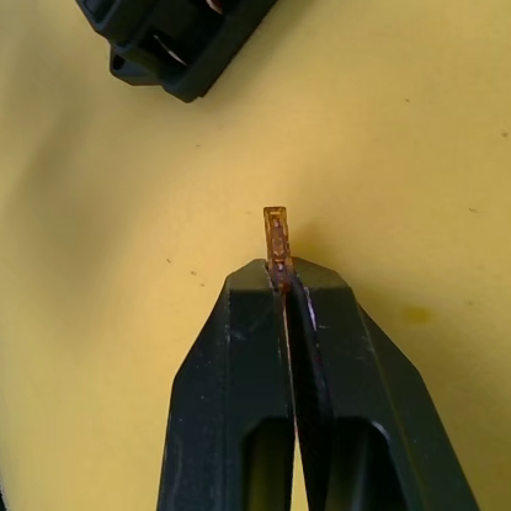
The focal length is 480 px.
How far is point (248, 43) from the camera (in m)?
0.121
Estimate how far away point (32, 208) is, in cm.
18.0
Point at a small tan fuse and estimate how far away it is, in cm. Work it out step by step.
Pixel: (275, 235)
Opposite edges: (275, 207), (282, 291)
Size in the image = √((282 - 275)² + (291 - 207)²) = 84 px
Physical size ≈ 1.8 cm
Depth = focal length × physical size / size in the image = 480 × 1.8 / 84 = 10.3 cm
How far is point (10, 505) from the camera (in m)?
0.168
